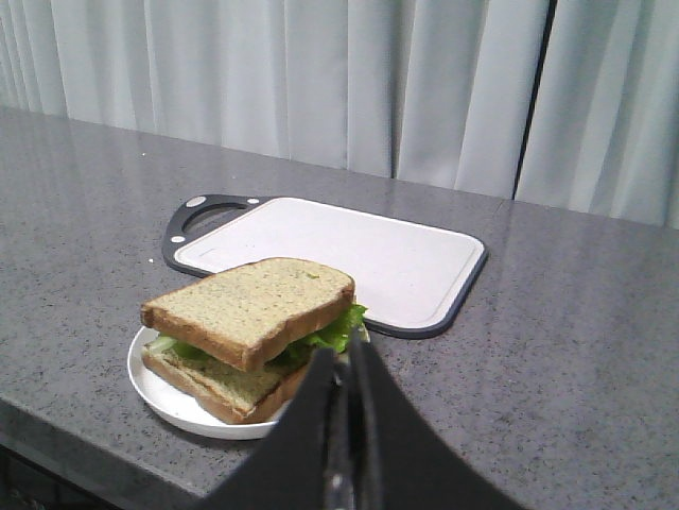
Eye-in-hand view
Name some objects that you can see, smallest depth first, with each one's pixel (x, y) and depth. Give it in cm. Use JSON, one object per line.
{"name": "sandwich", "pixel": [241, 341], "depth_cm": 33.0}
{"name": "white plate", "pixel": [180, 409], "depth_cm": 36.5}
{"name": "white cutting board", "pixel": [412, 279], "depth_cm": 54.1}
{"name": "white curtain", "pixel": [439, 92], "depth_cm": 79.5}

